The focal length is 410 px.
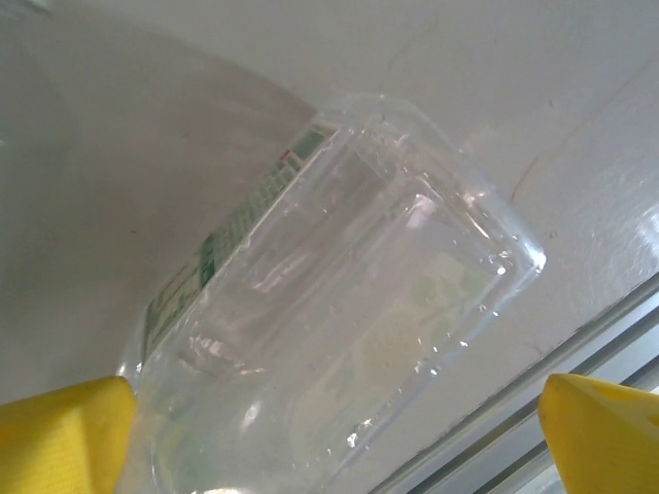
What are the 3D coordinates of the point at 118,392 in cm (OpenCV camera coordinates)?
(-4.6, 3.2, 8.8)

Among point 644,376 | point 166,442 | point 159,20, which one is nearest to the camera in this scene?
point 159,20

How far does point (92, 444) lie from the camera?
3.11 inches

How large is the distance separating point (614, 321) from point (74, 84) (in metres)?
0.226

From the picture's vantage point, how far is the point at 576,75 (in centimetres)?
13.7

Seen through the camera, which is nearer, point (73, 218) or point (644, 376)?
point (73, 218)

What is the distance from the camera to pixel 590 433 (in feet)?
0.251

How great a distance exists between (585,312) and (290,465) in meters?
0.142

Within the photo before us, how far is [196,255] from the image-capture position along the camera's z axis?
0.403ft

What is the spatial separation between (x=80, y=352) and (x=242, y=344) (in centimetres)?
5.0

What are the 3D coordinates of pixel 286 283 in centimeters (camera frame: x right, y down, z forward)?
(-1.5, 1.2, 13.7)

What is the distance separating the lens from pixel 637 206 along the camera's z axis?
164 mm

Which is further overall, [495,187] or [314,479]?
[314,479]

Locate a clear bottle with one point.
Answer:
[350,309]

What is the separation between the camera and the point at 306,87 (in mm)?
117

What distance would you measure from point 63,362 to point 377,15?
5.58 inches

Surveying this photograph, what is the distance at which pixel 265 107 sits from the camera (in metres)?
0.116

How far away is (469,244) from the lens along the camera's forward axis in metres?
0.150
